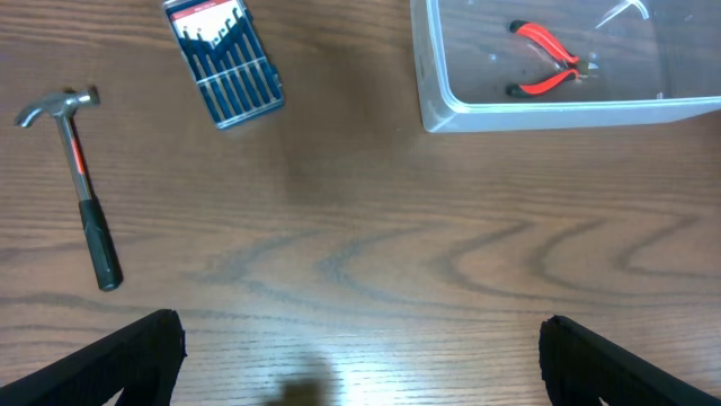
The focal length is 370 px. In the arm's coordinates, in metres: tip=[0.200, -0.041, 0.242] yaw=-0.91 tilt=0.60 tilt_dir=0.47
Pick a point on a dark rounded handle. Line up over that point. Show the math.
Dark rounded handle: pixel (106, 264)
Where the gripper would land: (326, 275)
Gap right in the picture ~ -0.191 m
Gap up in the picture ~ 0.010 m
Picture right, in the arm's axes = (cos(yaw), sin(yaw)) = (cos(-0.91), sin(-0.91)) = (0.614, -0.790)
Picture up, in the arm's axes = (-sin(yaw), cos(yaw)) = (0.790, 0.614)
Move = gap right * picture right + gap up * picture up = -0.191 * (0.614, -0.790) + 0.010 * (0.790, 0.614) = (-0.109, 0.157) m
Goal = tip + move = (0.200, -0.041) + (-0.109, 0.157) = (0.091, 0.116) m
Distance to move = sqrt((-0.109)**2 + 0.157**2) = 0.191 m
Lined up already (within 0.02 m)? 0.191 >= 0.02, so no
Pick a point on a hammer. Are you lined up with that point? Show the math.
Hammer: pixel (59, 103)
Where the gripper would land: (326, 275)
Gap right in the picture ~ -0.245 m
Gap up in the picture ~ 0.152 m
Picture right, in the arm's axes = (cos(yaw), sin(yaw)) = (cos(-0.91), sin(-0.91)) = (0.614, -0.790)
Picture up, in the arm's axes = (-sin(yaw), cos(yaw)) = (0.790, 0.614)
Move = gap right * picture right + gap up * picture up = -0.245 * (0.614, -0.790) + 0.152 * (0.790, 0.614) = (-0.030, 0.287) m
Goal = tip + move = (0.200, -0.041) + (-0.030, 0.287) = (0.170, 0.246) m
Distance to move = sqrt((-0.030)**2 + 0.287**2) = 0.289 m
Lined up (within 0.02 m)? 0.289 >= 0.02, so no
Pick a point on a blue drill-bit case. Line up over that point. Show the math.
Blue drill-bit case: pixel (233, 72)
Where the gripper would land: (326, 275)
Gap right in the picture ~ -0.093 m
Gap up in the picture ~ 0.189 m
Picture right, in the arm's axes = (cos(yaw), sin(yaw)) = (cos(-0.91), sin(-0.91)) = (0.614, -0.790)
Picture up, in the arm's axes = (-sin(yaw), cos(yaw)) = (0.790, 0.614)
Move = gap right * picture right + gap up * picture up = -0.093 * (0.614, -0.790) + 0.189 * (0.790, 0.614) = (0.092, 0.190) m
Goal = tip + move = (0.200, -0.041) + (0.092, 0.190) = (0.292, 0.149) m
Distance to move = sqrt(0.092**2 + 0.190**2) = 0.211 m
Lined up already (within 0.02 m)? 0.211 >= 0.02, so no
